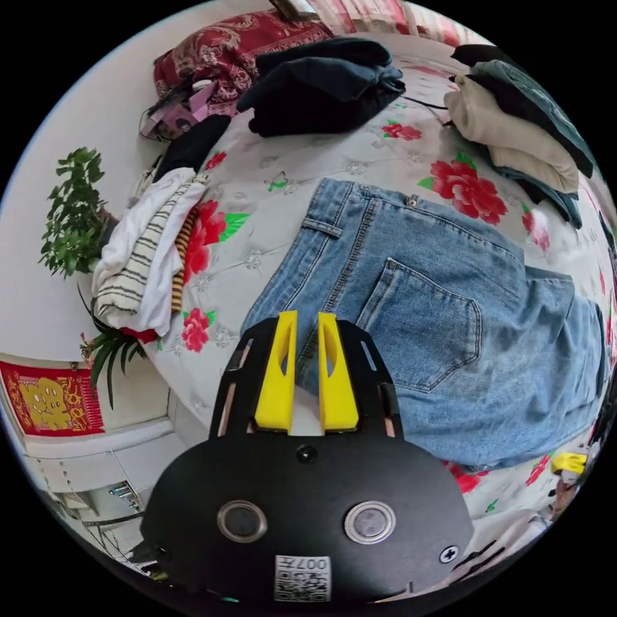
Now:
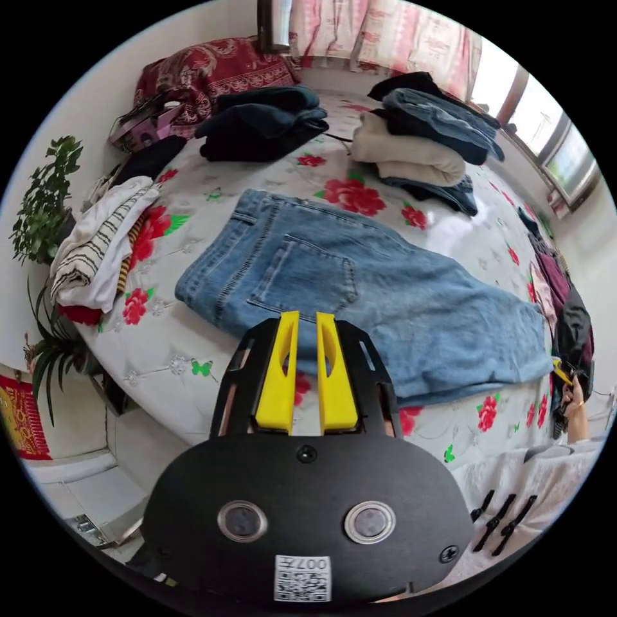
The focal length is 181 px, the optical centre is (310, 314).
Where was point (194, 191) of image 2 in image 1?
[250, 178]
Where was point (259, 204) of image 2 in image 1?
[344, 204]
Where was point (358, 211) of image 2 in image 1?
[478, 215]
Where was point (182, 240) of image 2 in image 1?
[244, 250]
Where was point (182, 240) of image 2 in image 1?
[243, 248]
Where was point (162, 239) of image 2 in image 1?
[218, 246]
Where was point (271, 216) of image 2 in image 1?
[364, 226]
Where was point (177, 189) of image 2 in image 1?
[228, 178]
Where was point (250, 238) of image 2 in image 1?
[334, 261]
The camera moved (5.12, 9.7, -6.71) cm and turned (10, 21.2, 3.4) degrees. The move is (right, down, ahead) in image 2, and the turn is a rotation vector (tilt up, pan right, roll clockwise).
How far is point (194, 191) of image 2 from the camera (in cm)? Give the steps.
Same point in image 1: (250, 178)
Lens distortion: too large to triangulate
Estimated depth ~ 33.7 cm
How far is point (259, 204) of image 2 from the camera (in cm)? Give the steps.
Same point in image 1: (344, 204)
Lens distortion: too large to triangulate
Estimated depth ~ 27.7 cm
